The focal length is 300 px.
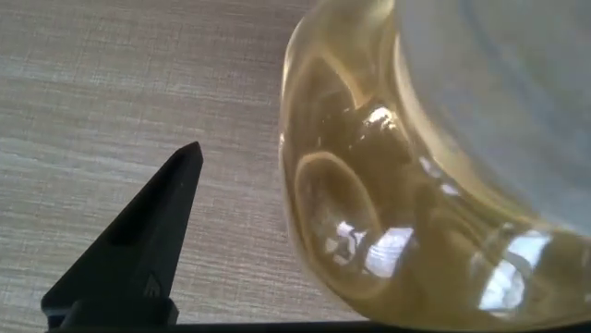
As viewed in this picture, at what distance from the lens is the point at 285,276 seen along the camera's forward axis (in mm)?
163

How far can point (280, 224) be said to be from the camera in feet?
0.557

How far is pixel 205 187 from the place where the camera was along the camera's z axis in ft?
0.565
